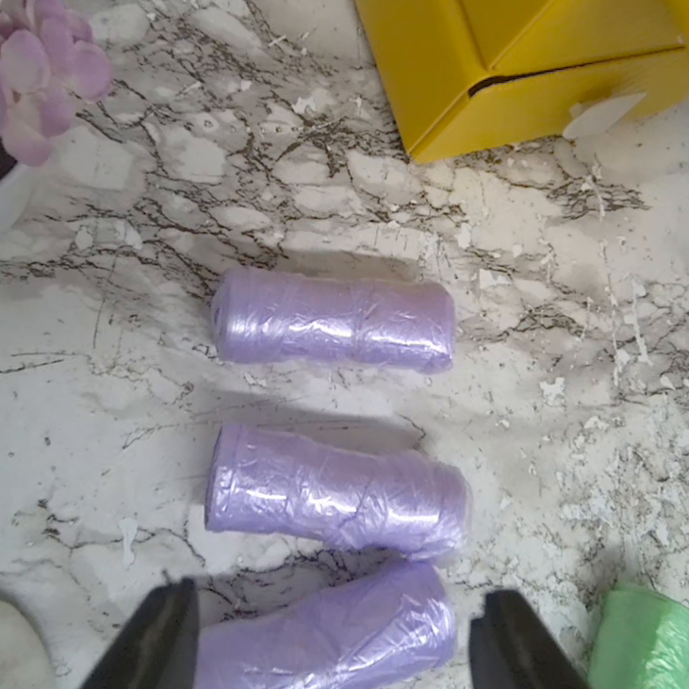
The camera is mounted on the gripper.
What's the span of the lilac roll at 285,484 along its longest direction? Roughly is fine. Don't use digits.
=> Four inches.
